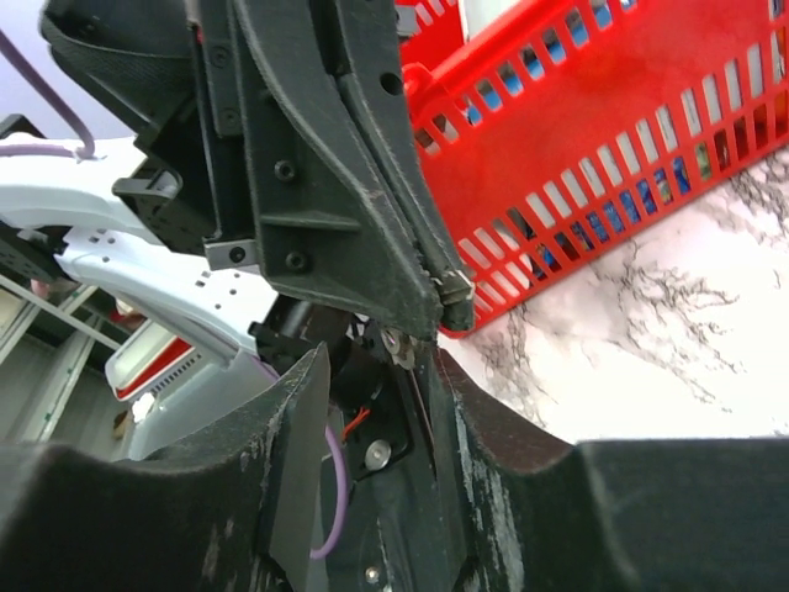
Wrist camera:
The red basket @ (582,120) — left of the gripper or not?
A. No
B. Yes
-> A
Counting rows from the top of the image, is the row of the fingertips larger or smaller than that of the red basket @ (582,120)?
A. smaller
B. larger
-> B
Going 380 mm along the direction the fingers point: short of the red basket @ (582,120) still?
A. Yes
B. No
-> B
